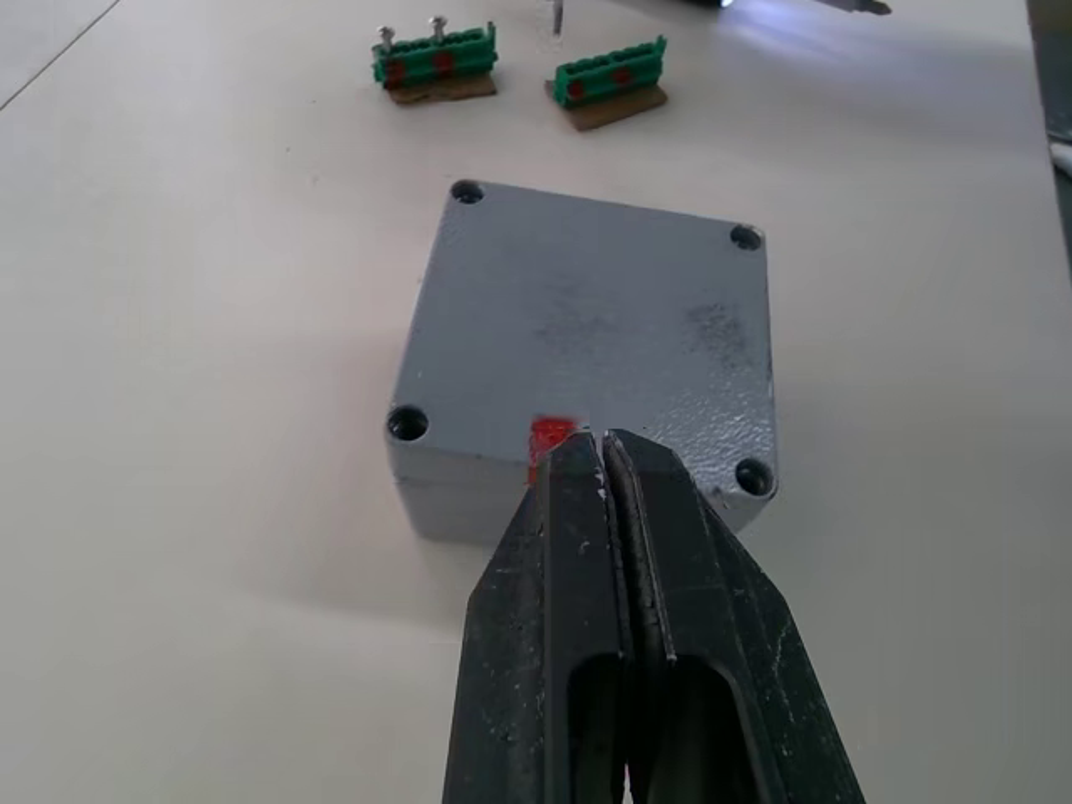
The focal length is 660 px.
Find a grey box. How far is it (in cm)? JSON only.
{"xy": [597, 314], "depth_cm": 13.4}
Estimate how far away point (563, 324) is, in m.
0.13
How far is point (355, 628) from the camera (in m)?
0.14
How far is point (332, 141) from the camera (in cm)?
22.5
